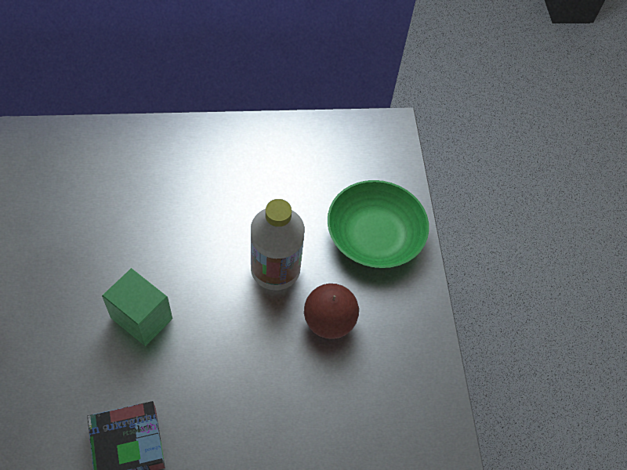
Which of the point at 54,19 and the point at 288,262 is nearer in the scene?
the point at 288,262

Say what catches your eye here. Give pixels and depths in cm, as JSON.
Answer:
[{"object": "block", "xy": [138, 306], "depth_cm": 85.9}, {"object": "bottle", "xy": [277, 245], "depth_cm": 86.5}, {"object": "box", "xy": [126, 439], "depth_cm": 81.9}, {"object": "bowl", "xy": [378, 223], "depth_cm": 100.9}]

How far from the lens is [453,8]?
2.274m

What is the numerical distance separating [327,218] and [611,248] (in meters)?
1.157

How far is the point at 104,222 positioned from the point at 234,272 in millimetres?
186

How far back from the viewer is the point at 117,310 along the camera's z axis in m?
0.863

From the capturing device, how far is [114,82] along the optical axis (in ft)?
4.024

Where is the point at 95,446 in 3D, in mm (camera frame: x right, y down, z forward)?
(-236, 228, 813)

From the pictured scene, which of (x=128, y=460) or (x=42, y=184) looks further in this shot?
(x=42, y=184)

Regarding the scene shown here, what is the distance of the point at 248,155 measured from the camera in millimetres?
1056

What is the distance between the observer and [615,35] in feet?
7.420

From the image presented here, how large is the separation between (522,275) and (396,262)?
95.1cm

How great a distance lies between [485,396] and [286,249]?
3.126 feet

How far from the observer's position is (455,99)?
209.1 centimetres

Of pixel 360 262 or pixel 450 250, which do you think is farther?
pixel 450 250

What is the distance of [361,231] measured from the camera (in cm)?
100.1

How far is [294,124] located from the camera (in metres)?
1.090

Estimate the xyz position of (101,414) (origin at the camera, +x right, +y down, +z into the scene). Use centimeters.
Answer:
(-23.4, 19.8, 83.0)
